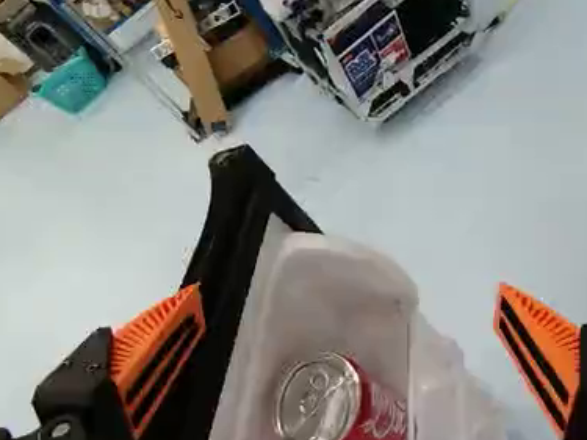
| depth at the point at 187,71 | 1.89 meters |
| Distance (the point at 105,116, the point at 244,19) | 1.90 meters |
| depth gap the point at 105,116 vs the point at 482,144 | 2.18 meters |
